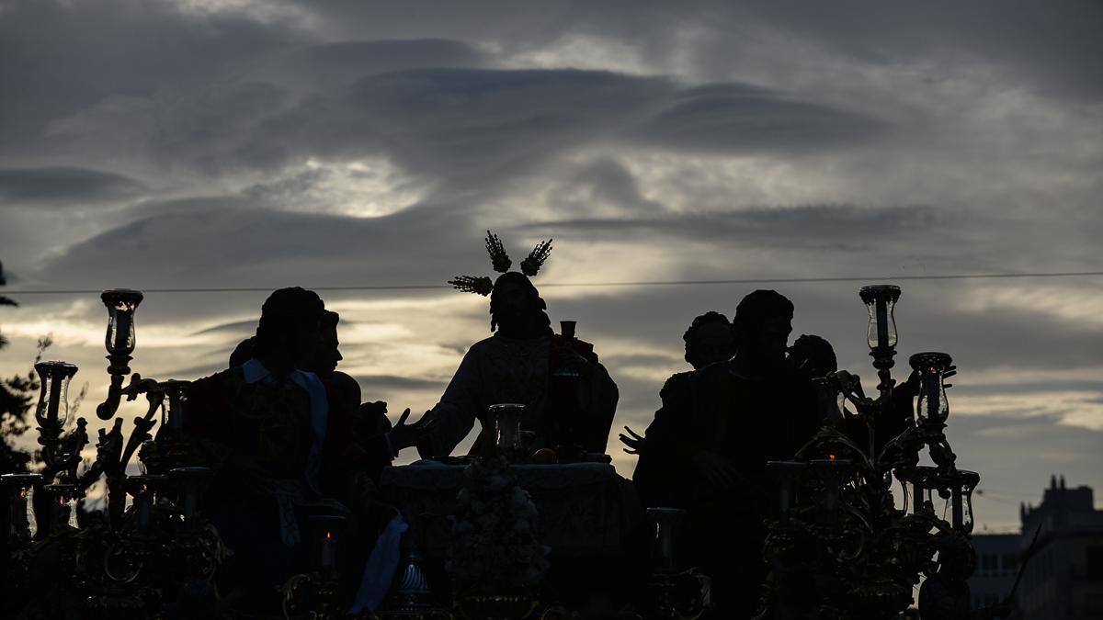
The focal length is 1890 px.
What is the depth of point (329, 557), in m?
15.625
